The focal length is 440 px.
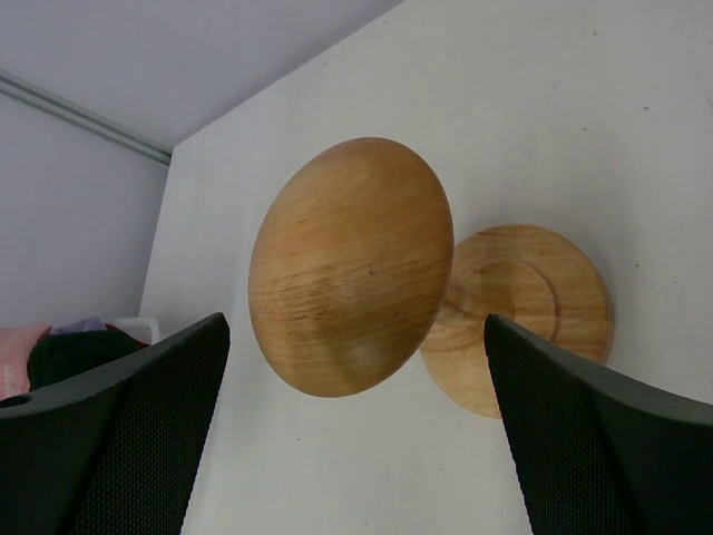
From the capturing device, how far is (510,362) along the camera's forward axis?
125mm

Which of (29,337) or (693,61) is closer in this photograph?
(693,61)

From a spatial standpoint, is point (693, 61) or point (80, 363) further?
point (80, 363)

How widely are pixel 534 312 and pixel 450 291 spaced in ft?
0.338

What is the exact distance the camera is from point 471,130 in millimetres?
431

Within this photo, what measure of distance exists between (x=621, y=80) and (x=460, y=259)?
0.191 meters

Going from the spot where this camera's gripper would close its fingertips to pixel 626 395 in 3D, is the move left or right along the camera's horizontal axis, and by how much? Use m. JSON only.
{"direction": "right", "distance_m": 0.051}

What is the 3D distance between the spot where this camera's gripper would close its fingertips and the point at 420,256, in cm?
3.5

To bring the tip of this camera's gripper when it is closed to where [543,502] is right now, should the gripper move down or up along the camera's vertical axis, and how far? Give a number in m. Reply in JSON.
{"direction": "down", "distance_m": 0.038}

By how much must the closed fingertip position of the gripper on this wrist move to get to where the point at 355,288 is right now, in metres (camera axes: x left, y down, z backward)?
(0.001, -0.010, -0.017)

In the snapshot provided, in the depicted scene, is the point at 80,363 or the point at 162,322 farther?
the point at 162,322

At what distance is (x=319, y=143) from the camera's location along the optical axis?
0.591 meters

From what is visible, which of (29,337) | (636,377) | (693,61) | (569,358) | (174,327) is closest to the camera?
(569,358)

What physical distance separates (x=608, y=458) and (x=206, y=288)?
0.678m

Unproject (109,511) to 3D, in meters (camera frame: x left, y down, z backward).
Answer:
(0.047, 0.045, -0.080)

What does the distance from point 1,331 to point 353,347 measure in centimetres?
65.4

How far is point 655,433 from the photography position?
0.209 ft

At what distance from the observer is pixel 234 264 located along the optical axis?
654mm

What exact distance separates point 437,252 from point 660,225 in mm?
230

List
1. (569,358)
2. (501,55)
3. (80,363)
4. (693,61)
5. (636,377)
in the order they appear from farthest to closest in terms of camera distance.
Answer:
(80,363) → (501,55) → (693,61) → (636,377) → (569,358)

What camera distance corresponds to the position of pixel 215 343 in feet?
0.446

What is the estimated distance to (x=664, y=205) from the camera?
304 millimetres

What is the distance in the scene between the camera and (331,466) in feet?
1.440

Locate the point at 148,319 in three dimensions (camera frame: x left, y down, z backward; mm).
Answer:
(273, 62, -557)

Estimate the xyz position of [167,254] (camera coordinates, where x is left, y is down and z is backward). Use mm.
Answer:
(365, -31, -819)

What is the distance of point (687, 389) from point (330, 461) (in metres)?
0.315

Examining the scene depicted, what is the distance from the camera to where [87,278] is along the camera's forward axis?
82.9 centimetres
